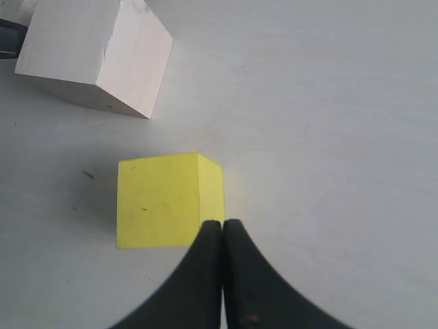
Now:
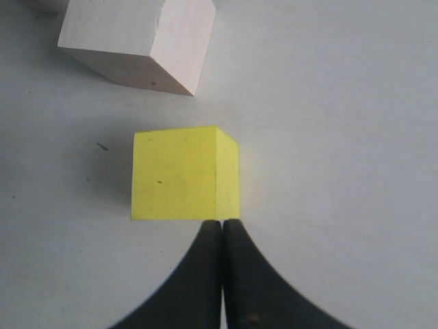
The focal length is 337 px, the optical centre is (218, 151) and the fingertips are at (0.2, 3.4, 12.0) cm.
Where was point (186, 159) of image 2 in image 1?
[169, 186]
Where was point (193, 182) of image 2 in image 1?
[177, 208]
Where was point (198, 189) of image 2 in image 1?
[182, 215]
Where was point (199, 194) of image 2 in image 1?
[183, 220]
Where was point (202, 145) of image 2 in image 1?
[185, 172]
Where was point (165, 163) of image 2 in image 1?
[149, 191]
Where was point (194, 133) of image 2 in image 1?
[177, 160]
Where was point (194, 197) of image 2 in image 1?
[178, 223]
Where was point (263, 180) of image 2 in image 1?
[247, 202]
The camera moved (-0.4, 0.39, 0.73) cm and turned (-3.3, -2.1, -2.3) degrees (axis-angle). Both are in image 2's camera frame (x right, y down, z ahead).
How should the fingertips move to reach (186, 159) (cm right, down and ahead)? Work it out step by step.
Same point in image 1: (169, 186)
Lens distortion: small
Corrected for the turn = (169, 186) rotated by (3.3, 2.1, 2.3) degrees = (181, 165)
Parallax in y = 165 - 159 = 6 px, too small to triangulate
Depth by eye: about 21.9 cm
Right of the camera = (x - centre x) * depth / focal length = (186 - 218) * 21.9 / 337 = -2.1 cm
Down from the camera = (y - centre y) * depth / focal length = (159 - 151) * 21.9 / 337 = 0.5 cm
From the fingertips = (right, down, depth) - fingertips = (-2.1, 0.5, 21.9) - (0.2, 3.4, 12.0) = (-2.3, -2.9, 9.9) cm
Between the fingers? no
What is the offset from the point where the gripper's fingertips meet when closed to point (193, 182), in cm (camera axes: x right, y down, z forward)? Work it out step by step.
Same point in image 1: (177, 208)
Lens distortion: small
Corrected for the turn = (177, 208) rotated by (3.3, 2.1, 2.3) degrees = (188, 187)
Parallax in x = 188 - 193 = -5 px, too small to triangulate
Depth by eye: about 21.5 cm
Right of the camera = (x - centre x) * depth / focal length = (193 - 218) * 21.5 / 337 = -1.6 cm
Down from the camera = (y - centre y) * depth / focal length = (182 - 151) * 21.5 / 337 = 2.0 cm
From the fingertips = (right, down, depth) - fingertips = (-1.6, 2.0, 21.5) - (0.2, 3.4, 12.0) = (-1.8, -1.4, 9.5) cm
Between the fingers? no
